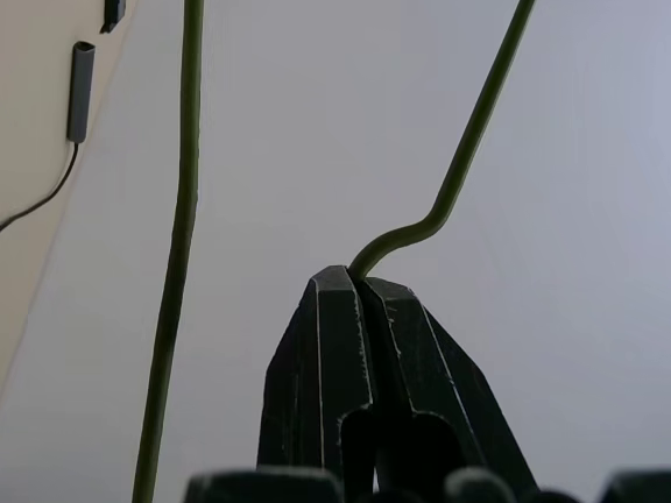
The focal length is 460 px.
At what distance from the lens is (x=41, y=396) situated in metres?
0.586

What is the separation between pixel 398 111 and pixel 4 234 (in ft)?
1.823

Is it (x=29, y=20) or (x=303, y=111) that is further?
(x=303, y=111)

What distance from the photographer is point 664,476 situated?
49 millimetres

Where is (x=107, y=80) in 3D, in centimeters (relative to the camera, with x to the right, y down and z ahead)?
(-30.9, -23.2, 61.3)

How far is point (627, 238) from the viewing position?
2.501ft

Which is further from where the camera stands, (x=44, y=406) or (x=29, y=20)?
(x=44, y=406)

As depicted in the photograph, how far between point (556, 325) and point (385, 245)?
27.87 inches

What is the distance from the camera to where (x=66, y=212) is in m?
0.595

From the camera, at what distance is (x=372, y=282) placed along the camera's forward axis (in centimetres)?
8.5

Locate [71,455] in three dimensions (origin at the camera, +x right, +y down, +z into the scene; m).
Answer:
(-0.354, 0.274, 0.599)

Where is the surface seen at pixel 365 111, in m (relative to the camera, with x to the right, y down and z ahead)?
(0.045, -0.216, 0.711)

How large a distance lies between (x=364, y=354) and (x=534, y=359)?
28.76 inches

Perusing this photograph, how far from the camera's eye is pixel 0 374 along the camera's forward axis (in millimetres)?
574

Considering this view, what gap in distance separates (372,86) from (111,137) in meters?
0.387

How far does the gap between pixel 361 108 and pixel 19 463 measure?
68.5cm

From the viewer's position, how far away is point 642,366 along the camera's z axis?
0.775 metres

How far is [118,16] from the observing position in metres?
0.536

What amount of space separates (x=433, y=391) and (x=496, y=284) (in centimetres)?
67.4

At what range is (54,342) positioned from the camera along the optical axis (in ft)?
1.938
